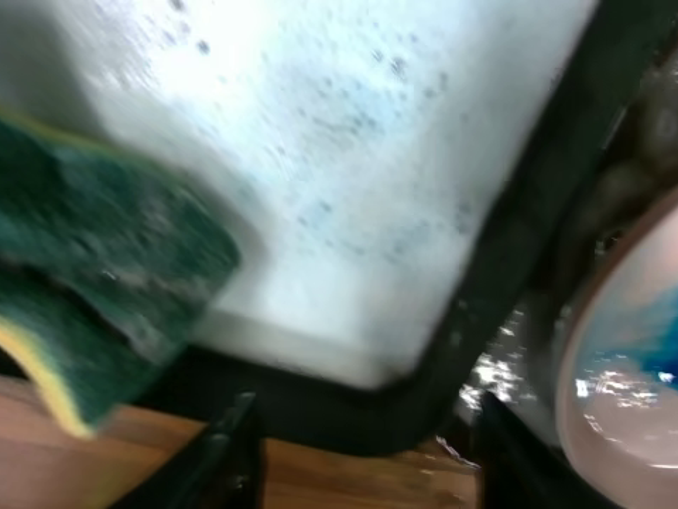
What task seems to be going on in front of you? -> Wiping a marked white surface clean
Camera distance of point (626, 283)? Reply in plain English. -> Approximately 17.4 cm.
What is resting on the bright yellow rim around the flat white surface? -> The rim around the white surface is black, not bright yellow.
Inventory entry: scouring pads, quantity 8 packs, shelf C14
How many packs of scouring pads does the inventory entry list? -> 8 packs
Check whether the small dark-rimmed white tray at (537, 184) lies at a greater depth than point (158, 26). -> Yep.
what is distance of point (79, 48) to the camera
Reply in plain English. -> Point (79, 48) sits about 13.2 cm away.
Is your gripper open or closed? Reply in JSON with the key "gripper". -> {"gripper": "open"}
